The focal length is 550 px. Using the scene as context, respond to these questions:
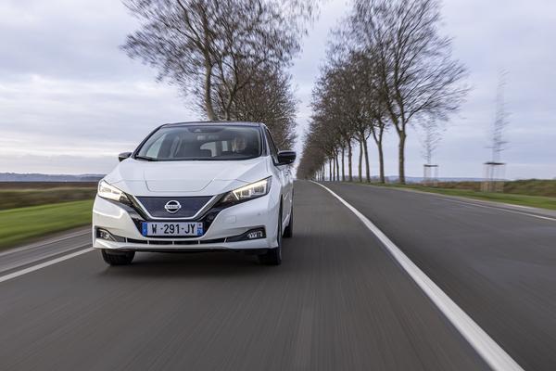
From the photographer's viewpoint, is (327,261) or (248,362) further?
(327,261)

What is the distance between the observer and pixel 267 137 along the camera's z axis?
7.48 meters

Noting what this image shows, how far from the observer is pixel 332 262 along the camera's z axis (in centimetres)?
641

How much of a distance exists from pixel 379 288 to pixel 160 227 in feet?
7.09

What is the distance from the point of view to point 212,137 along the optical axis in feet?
23.2

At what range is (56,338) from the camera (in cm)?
351

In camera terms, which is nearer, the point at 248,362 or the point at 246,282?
the point at 248,362

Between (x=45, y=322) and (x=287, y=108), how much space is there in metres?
51.2

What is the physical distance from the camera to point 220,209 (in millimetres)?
5410

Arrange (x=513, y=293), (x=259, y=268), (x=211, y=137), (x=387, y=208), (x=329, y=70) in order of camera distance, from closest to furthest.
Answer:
(x=513, y=293) → (x=259, y=268) → (x=211, y=137) → (x=387, y=208) → (x=329, y=70)

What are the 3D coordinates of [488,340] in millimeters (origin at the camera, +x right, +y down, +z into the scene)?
(1337, 984, 3459)

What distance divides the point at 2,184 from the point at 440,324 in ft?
89.9

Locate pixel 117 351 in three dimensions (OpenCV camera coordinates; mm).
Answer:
(-957, 985, 3248)

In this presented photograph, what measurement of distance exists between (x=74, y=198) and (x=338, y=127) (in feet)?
151

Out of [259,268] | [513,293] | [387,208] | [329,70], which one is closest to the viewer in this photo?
[513,293]

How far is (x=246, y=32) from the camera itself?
29.4m

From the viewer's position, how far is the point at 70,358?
122 inches

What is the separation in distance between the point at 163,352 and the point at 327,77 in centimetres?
4675

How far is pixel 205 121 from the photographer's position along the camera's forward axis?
7.80 meters

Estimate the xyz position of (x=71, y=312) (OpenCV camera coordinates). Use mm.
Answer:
(-1580, 969, 4180)

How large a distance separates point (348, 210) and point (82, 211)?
6.78 metres

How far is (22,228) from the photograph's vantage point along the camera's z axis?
389 inches

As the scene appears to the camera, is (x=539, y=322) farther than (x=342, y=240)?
No
